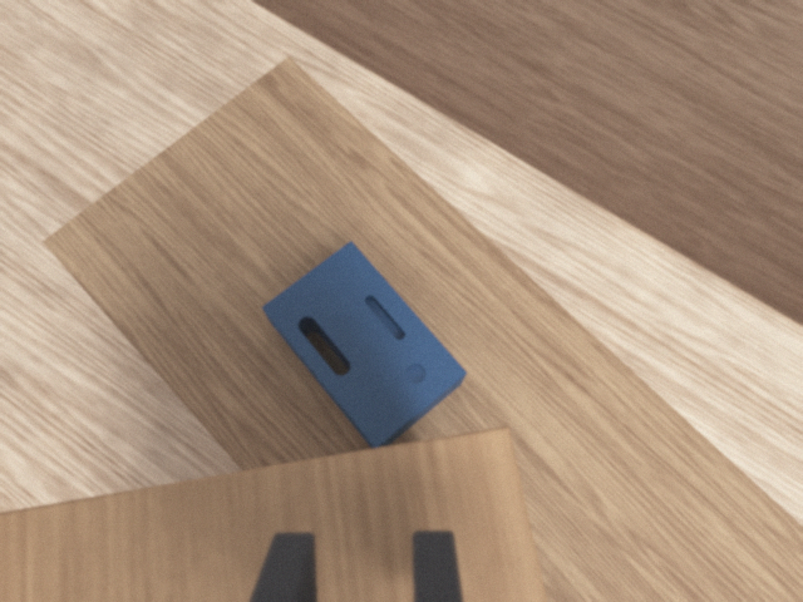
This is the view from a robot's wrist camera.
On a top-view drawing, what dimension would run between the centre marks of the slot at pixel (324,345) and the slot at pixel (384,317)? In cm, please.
3.9
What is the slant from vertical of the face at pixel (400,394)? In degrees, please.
90
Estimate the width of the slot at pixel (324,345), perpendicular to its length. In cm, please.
1.1
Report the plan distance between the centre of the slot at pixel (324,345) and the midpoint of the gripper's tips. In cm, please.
11.3
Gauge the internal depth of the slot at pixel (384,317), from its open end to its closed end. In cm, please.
0.9
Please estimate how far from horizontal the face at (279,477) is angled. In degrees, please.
0
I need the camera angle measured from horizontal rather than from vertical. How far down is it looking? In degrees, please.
71
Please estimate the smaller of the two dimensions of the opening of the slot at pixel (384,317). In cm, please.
0.6
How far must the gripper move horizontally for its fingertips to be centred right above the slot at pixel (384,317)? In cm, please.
12.6
